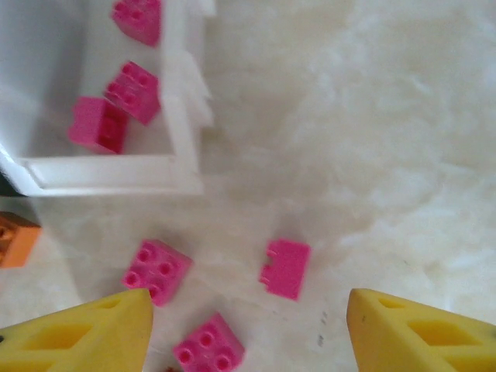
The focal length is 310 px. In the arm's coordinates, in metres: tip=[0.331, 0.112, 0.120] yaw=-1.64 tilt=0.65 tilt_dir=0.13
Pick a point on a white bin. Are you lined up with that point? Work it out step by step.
White bin: at (64, 48)
Where the gripper would land if lowered straight down: (269, 278)
Gap right in the image ≈ -0.150 m
Gap up in the image ≈ 0.163 m
Image right, in the arm's axes = (cos(yaw), sin(yaw)) = (cos(-1.64), sin(-1.64)) = (-0.069, -0.998)
Image up, in the arm's axes = (-sin(yaw), cos(yaw)) = (0.998, -0.069)
Move = gap right × image right + gap up × image up = -0.150 × (-0.069, -0.998) + 0.163 × (0.998, -0.069) = (0.173, 0.138) m
Target = tip + move = (0.331, 0.112) + (0.173, 0.138) = (0.504, 0.250) m
Length of the move = √(0.173² + 0.138²) = 0.221 m
Lined up (within 0.02 m)? 0.221 ≥ 0.02, so no
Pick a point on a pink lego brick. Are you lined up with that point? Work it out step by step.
Pink lego brick: at (212, 349)
Where the gripper would land if lowered straight down: (269, 278)
Gap right in the image ≈ -0.035 m
Gap up in the image ≈ -0.043 m
Image right, in the arm's axes = (cos(yaw), sin(yaw)) = (cos(-1.64), sin(-1.64)) = (-0.069, -0.998)
Image up, in the arm's axes = (-sin(yaw), cos(yaw)) = (0.998, -0.069)
Move = gap right × image right + gap up × image up = -0.035 × (-0.069, -0.998) + (-0.043) × (0.998, -0.069) = (-0.040, 0.038) m
Target = tip + move = (0.331, 0.112) + (-0.040, 0.038) = (0.291, 0.150) m
Length of the move = √((-0.040)² + 0.038²) = 0.055 m
Lined up (within 0.02 m)? 0.055 ≥ 0.02, so no
